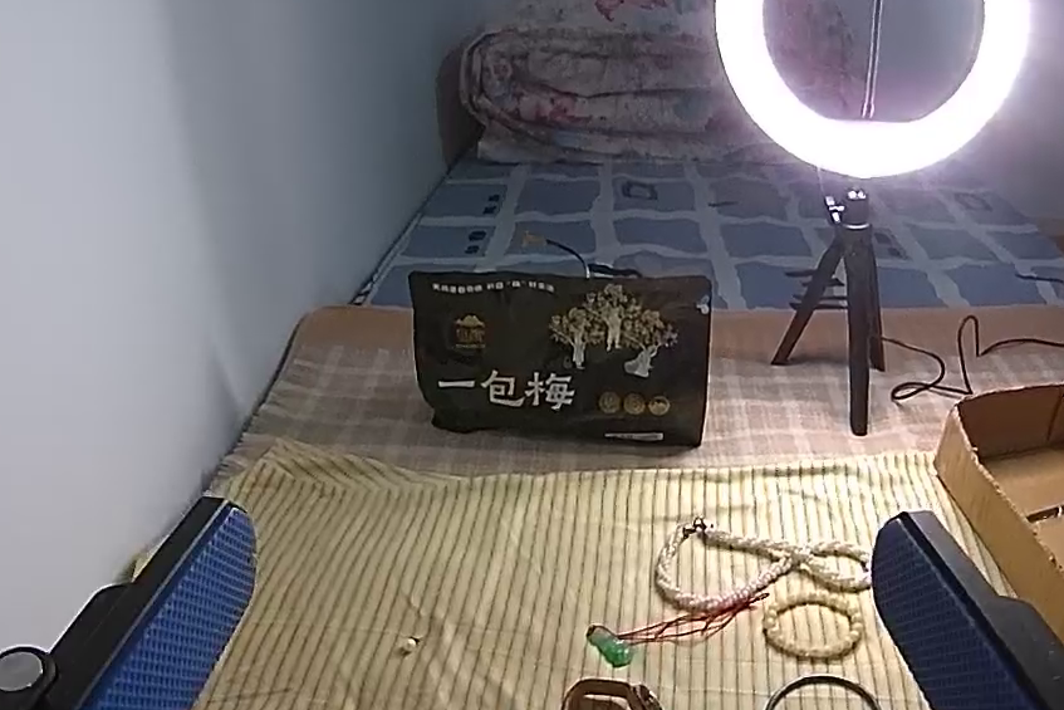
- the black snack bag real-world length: 23 cm
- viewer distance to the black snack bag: 61 cm
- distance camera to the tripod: 62 cm
